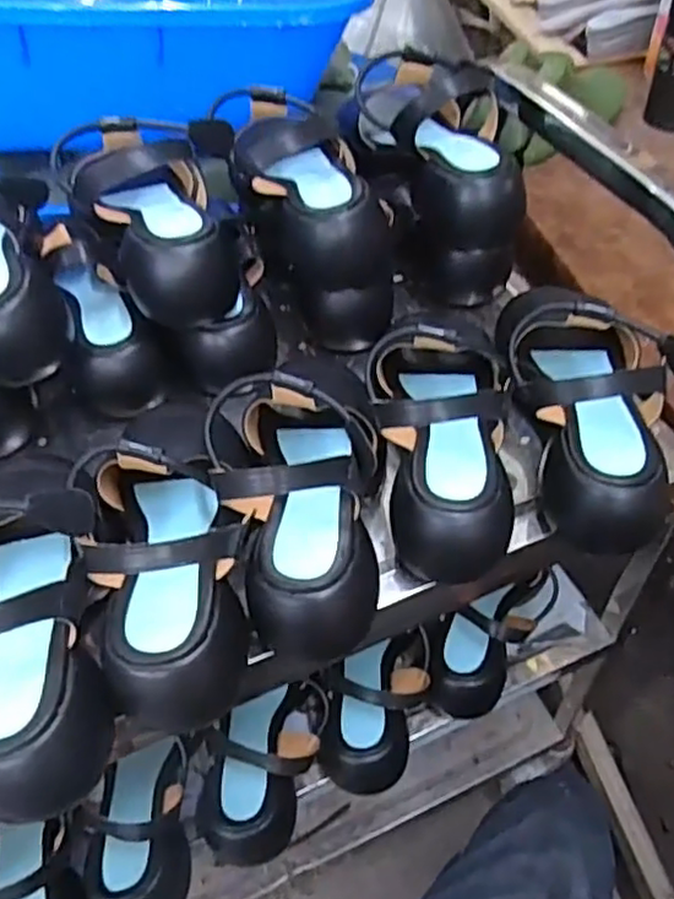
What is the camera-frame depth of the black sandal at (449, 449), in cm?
50.3
